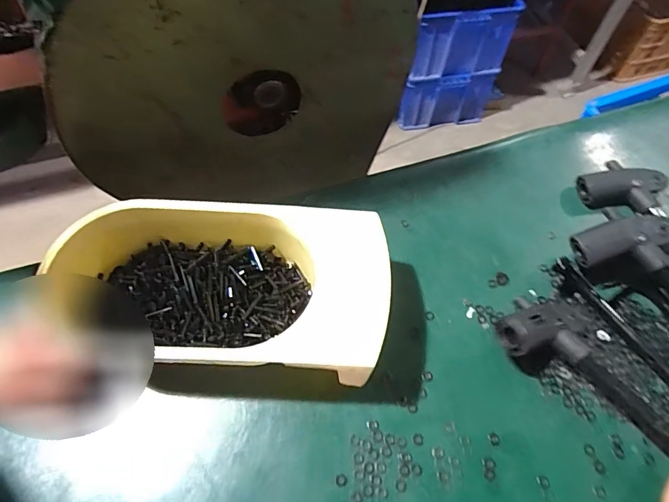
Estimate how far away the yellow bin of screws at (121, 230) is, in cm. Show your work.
Opposite edges: (41, 261), (391, 302)
Real size ≈ 32.8 cm
Size in pixels = sqrt((391 - 41)^2 + (302 - 261)^2) = 352 px
Focal length ≈ 440 px
Distance from the camera = focal length * real size / size in pixels = 440 * 32.8 / 352 = 41.0 cm
